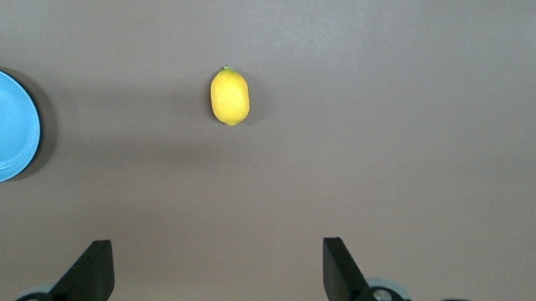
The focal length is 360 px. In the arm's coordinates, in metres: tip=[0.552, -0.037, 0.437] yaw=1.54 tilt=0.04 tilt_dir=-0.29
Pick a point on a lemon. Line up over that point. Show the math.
Lemon: pixel (230, 96)
Where the gripper would land: (235, 112)
Offset right in the picture ≈ -0.008 m
Offset up in the picture ≈ 0.025 m
Picture right, in the arm's axes = (cos(yaw), sin(yaw)) = (cos(1.54), sin(1.54)) = (0.031, 1.000)
Picture up, in the arm's axes = (-sin(yaw), cos(yaw)) = (-1.000, 0.031)
Move = offset right × picture right + offset up × picture up = -0.008 × (0.031, 1.000) + 0.025 × (-1.000, 0.031) = (-0.025, -0.007) m
New position = tip + move = (0.552, -0.037) + (-0.025, -0.007) = (0.527, -0.044) m
Length of the move = √((-0.025)² + (-0.007)²) = 0.026 m
Lined up to begin with (within 0.02 m)? 0.026 ≥ 0.02, so no
